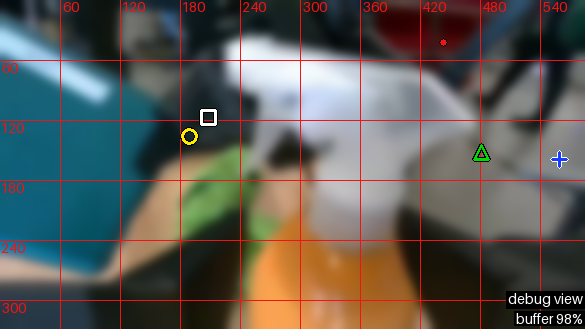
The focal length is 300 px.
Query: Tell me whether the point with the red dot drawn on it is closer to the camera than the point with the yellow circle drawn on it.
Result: no
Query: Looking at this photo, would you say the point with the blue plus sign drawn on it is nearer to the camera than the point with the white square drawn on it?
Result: no
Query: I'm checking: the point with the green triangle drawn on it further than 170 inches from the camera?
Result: no
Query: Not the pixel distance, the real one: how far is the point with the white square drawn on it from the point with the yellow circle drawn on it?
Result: 0.7 inches
